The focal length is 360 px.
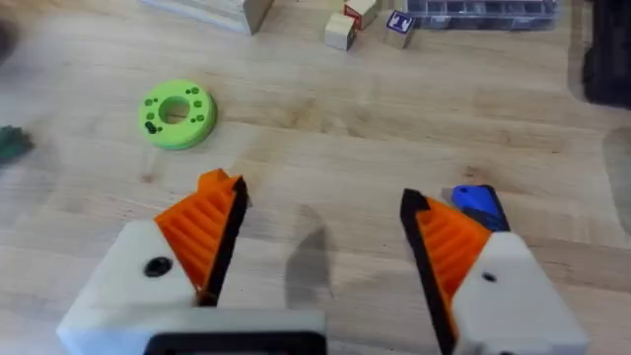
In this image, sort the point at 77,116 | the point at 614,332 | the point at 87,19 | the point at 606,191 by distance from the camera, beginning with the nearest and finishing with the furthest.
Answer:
the point at 614,332, the point at 606,191, the point at 77,116, the point at 87,19

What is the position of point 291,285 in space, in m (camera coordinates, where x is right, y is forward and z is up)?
(-0.030, 0.382, -0.120)

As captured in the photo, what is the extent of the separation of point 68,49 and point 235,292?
39.8cm

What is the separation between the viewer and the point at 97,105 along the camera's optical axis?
0.458m

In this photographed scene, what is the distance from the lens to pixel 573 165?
1.357 ft

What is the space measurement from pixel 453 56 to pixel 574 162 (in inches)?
7.46

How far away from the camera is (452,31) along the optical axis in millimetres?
475

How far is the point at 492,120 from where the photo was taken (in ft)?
1.422

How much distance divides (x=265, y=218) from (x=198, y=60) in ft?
0.760

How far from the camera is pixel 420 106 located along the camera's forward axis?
1.450 ft

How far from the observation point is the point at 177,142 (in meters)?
0.417

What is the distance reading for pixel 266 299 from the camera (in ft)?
1.242

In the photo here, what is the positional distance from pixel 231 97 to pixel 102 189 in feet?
0.613

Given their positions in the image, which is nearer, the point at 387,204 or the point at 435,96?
the point at 387,204

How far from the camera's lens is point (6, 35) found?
0.496 metres

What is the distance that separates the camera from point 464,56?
0.462 meters

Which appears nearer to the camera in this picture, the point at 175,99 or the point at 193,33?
the point at 175,99

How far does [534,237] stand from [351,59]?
299 mm

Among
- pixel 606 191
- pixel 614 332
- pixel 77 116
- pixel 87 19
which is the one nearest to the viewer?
pixel 614 332

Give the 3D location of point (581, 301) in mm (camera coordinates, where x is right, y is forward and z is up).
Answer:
(267, 369, -133)

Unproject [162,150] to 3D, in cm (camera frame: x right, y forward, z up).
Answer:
(-19.0, 43.5, 2.6)

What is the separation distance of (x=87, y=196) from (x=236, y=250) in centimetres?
19.0

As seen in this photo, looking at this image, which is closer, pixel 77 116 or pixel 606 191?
pixel 606 191
